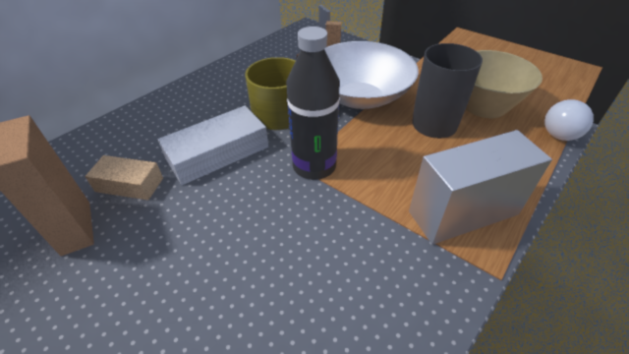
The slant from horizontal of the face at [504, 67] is 68 deg.
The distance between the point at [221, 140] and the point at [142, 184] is 112 mm.
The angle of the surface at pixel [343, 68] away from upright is 47 deg.
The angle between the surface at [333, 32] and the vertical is 0 deg.
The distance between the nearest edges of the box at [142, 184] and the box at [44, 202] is 18 mm.
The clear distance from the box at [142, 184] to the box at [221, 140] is 15 mm.
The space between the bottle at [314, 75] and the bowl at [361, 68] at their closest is 64 mm.
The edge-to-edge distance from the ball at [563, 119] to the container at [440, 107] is 115 mm.
